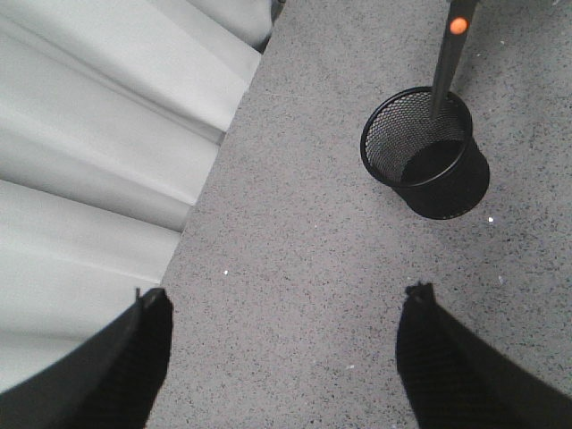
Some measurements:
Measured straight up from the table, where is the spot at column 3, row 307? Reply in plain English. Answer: It's 15.5 cm up.
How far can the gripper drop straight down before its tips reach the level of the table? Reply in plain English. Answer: The drop is 30.4 cm.
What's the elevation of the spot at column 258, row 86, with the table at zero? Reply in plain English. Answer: Its height is 0.0 cm.
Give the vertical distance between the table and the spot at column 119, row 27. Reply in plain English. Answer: It's 19.4 cm up.
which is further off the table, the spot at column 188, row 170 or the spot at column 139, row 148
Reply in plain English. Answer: It's the spot at column 139, row 148.
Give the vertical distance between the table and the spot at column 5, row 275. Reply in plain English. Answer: Its height is 17.4 cm.
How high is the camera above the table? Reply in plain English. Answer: The camera is at 40.6 cm.
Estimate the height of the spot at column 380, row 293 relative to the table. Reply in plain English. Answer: It's 0.0 cm up.
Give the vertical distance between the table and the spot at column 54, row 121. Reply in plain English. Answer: Its height is 21.3 cm.
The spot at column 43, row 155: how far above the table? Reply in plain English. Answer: It's 19.7 cm up.
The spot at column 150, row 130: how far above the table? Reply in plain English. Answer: Its height is 10.6 cm.
